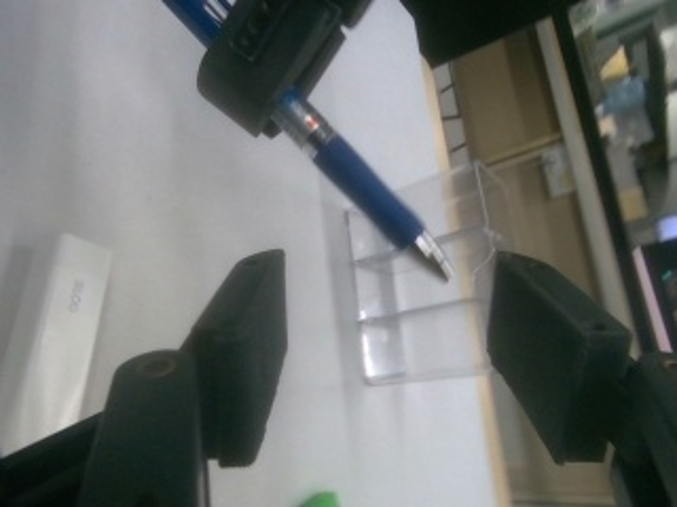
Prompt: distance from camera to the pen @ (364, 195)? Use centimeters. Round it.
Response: 13 centimeters.

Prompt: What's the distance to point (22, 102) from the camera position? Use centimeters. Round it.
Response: 17 centimeters.

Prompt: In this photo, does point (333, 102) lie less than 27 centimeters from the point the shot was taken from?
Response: No.

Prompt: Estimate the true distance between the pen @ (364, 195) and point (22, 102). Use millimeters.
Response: 136 millimeters.

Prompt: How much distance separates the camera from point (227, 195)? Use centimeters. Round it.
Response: 24 centimeters.

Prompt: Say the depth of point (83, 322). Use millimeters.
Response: 149 millimeters.

